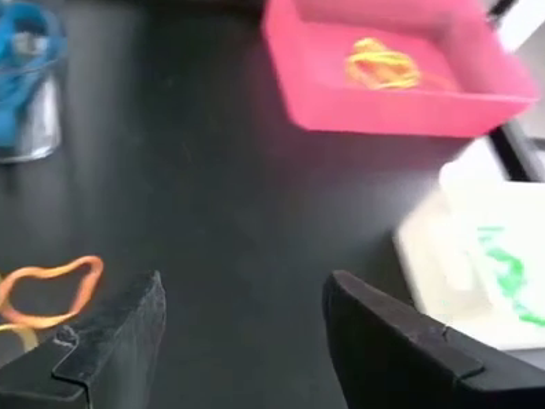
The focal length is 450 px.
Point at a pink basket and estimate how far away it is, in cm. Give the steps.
Location: (330, 8)
Opposite edges: (270, 49), (516, 60)
Span in pixels = sqrt((516 - 270)^2 + (60 - 49)^2) = 246 px
Real span: about 26.1 cm
Depth = focal length * real span / span in pixels = 450 * 26.1 / 246 = 47.7 cm
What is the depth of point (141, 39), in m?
0.460
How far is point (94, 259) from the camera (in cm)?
32.6
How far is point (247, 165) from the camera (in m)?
0.405
